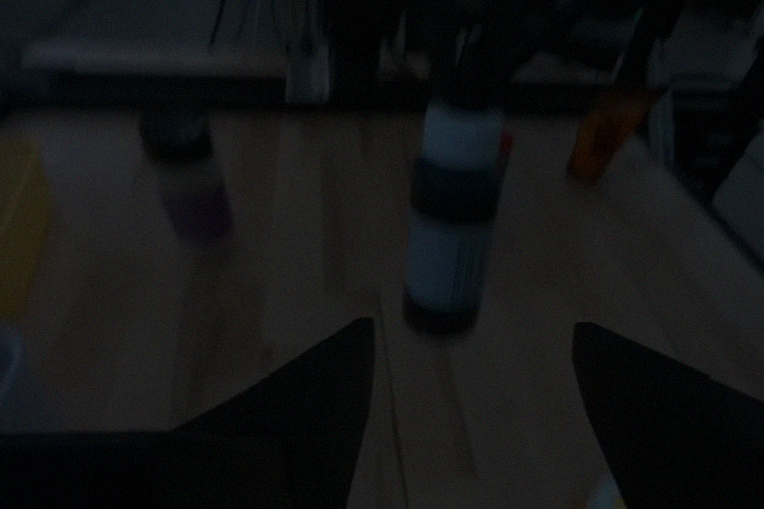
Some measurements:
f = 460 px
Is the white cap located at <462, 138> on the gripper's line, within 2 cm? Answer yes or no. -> no
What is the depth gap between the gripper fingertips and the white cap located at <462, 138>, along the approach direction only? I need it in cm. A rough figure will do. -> 6 cm.
